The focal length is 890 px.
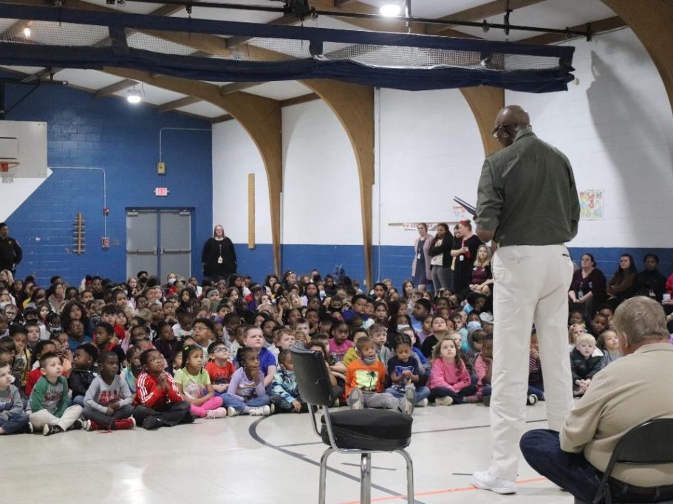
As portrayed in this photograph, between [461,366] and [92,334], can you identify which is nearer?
[461,366]

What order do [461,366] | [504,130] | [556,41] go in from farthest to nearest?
[556,41] > [461,366] > [504,130]

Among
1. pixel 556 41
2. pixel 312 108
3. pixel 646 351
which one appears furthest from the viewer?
pixel 312 108

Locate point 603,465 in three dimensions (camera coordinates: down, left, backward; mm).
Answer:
(670, -834, -2804)

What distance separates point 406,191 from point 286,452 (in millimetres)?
9485

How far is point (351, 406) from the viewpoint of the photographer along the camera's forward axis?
4.08 metres

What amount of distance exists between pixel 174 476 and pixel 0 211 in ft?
45.2

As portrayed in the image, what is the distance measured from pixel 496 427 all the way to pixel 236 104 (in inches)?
544

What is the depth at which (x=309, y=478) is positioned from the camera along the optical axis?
16.0 ft

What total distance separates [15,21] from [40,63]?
1.29 ft

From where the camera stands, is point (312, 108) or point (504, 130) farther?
point (312, 108)

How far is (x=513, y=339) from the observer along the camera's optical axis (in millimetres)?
4125

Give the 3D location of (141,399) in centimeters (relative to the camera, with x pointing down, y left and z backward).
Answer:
(110, 145, -658)

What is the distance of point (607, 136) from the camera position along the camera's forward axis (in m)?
11.2

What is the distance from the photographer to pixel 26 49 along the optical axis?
748 centimetres

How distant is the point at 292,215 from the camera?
17.7m

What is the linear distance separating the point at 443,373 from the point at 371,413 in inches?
157

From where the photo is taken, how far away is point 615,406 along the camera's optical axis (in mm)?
2742

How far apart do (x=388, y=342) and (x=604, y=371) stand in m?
5.70

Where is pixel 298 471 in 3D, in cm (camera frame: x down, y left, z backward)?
(124, 21, -502)

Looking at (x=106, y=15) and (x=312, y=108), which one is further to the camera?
(x=312, y=108)

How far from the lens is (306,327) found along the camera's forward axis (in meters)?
8.30

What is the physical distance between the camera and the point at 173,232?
19766 millimetres
